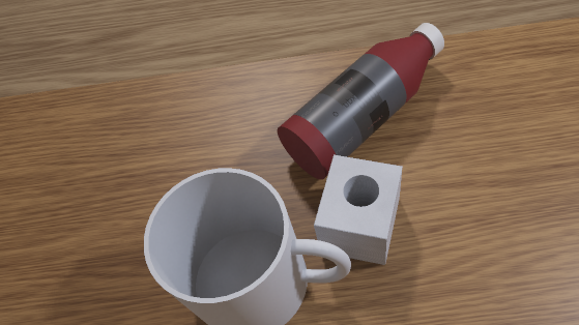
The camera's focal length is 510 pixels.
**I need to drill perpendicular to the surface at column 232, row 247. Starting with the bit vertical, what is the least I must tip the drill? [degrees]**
0 degrees

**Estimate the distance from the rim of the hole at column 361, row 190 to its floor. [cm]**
5 cm

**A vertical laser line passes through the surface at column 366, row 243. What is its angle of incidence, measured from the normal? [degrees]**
90 degrees

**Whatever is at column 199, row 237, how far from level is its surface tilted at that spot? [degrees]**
90 degrees

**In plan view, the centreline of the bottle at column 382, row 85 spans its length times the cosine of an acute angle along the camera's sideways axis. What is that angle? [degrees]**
43 degrees

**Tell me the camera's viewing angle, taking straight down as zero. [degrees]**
33 degrees

